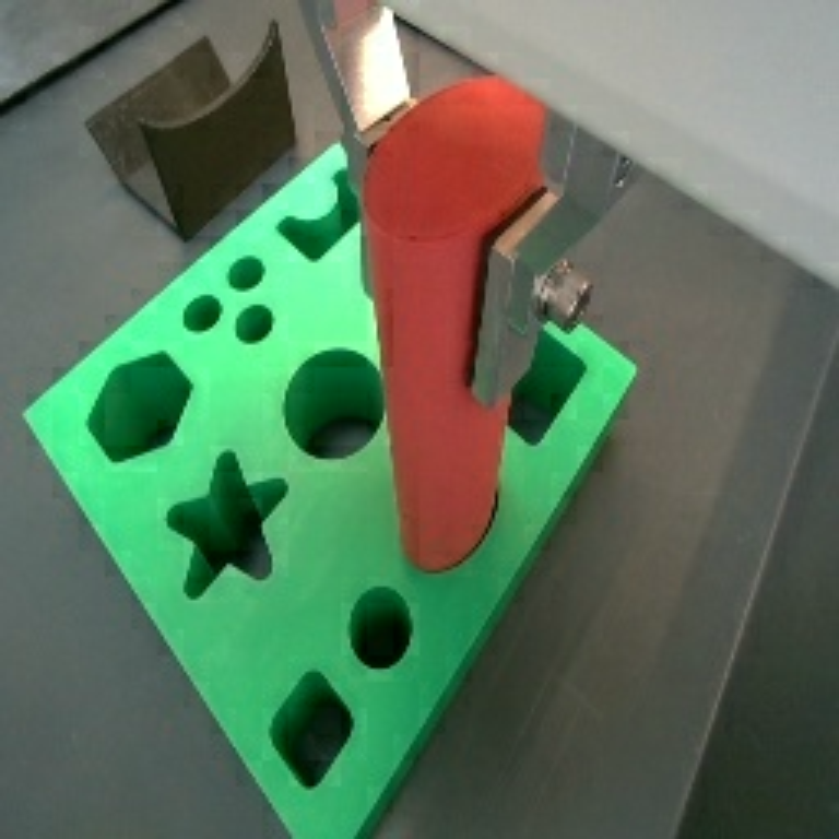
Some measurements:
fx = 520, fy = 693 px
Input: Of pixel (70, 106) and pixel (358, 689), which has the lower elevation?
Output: Pixel (70, 106)
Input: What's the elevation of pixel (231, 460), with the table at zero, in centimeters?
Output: 4.3 cm
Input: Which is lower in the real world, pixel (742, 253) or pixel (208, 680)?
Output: Pixel (742, 253)
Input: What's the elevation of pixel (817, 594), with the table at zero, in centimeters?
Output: 3.6 cm
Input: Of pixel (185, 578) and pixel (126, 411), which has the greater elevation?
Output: Pixel (185, 578)
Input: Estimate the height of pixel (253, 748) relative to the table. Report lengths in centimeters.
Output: 4.9 cm
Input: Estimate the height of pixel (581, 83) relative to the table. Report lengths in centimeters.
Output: 22.3 cm
